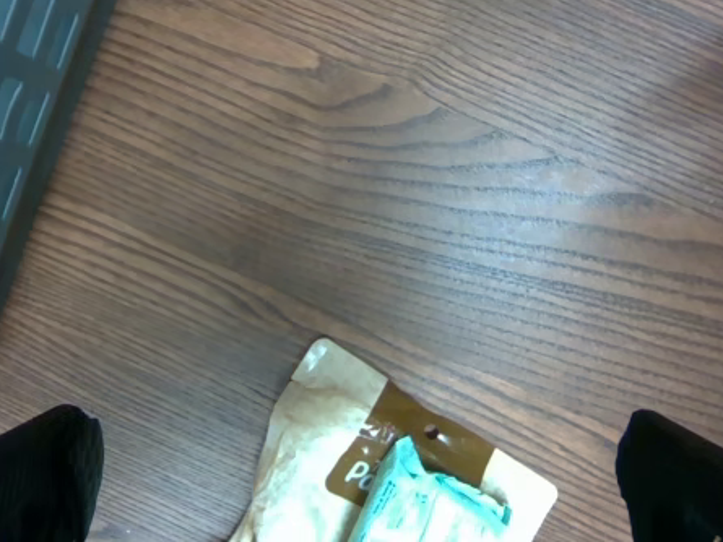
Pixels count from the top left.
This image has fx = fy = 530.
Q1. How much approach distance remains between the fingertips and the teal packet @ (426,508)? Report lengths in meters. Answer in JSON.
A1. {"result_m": 0.10}

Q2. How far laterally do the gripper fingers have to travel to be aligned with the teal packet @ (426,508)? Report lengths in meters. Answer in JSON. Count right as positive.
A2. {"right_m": 0.04}

